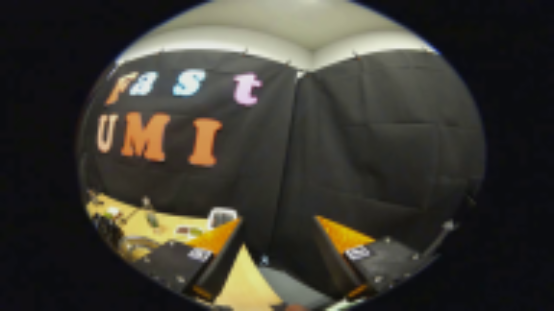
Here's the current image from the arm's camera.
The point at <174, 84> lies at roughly 564 millimetres from the camera.
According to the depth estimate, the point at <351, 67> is 604 millimetres from the camera.
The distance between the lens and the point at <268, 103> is 923 millimetres.
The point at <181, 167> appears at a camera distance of 674 millimetres.
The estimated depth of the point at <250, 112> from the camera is 867 millimetres.
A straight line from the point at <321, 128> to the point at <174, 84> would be 1019 millimetres long.
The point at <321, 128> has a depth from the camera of 817 millimetres.
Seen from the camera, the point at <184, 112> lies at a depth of 633 millimetres.
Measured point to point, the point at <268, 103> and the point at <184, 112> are 576 millimetres apart.
